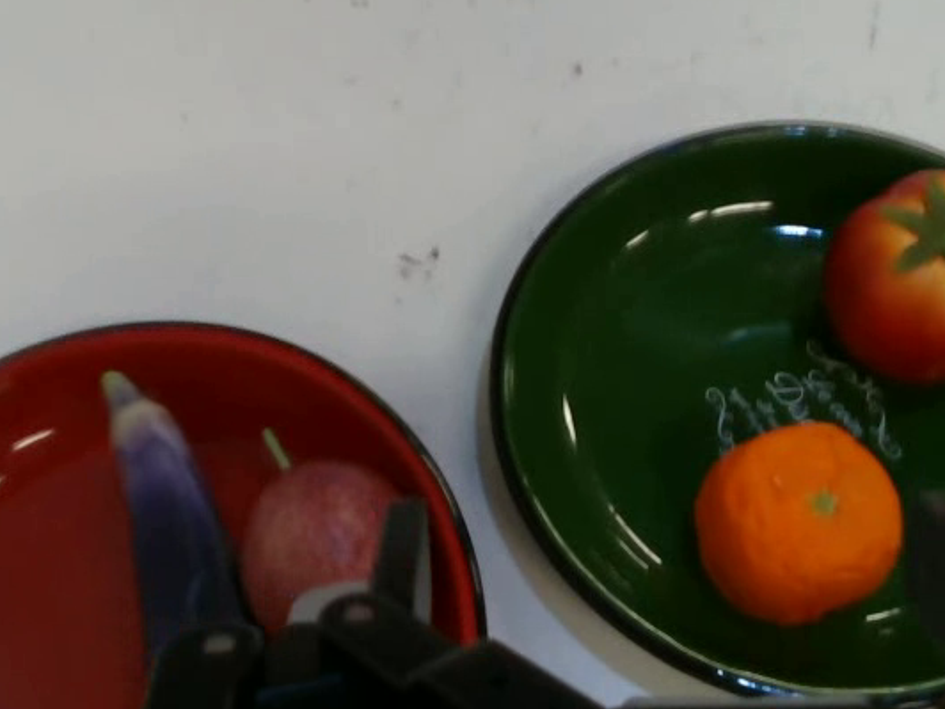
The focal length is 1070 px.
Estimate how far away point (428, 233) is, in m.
0.454
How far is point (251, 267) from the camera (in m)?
0.452
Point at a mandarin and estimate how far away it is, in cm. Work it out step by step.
Location: (796, 509)
Edges: (703, 564), (890, 481)
Size in pixels = √((890 − 703)² + (564 − 481)²) = 205 px
True size ≈ 6.5 cm
Distance = focal length × true size ÷ size in pixels = 1070 × 6.5 ÷ 205 = 33.9 cm
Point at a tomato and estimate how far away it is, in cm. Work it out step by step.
Location: (928, 279)
Edges: (928, 171), (928, 382)
Size in pixels = 382 − 171 = 211 px
True size ≈ 7.4 cm
Distance = focal length × true size ÷ size in pixels = 1070 × 7.4 ÷ 211 = 37.5 cm
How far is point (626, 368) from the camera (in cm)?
41.3
